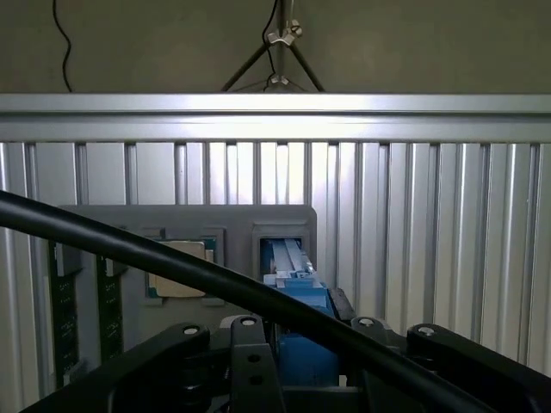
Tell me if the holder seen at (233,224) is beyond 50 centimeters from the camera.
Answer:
No
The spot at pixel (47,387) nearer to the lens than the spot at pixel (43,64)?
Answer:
Yes
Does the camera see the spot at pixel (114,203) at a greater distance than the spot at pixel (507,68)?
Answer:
No
